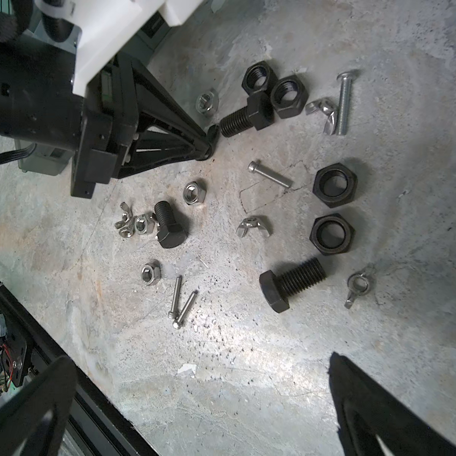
Where is the silver nut at <195, 193> vertically relative to where my hand is pointing, in the wrist camera image?
7 millimeters up
Going 200 millimeters along the direction the fingers point: short of the silver nut at <195, 193> still?
nope
For alignment with the black bolt at <172, 235>, is a left correction of the hand required?
yep
The black bolt at <172, 235> — how far ahead of the fingertips along the approach axis?
135 millimeters
What's the left-right separation from the fingertips to the silver nut at <195, 193>?
1 millimeter left
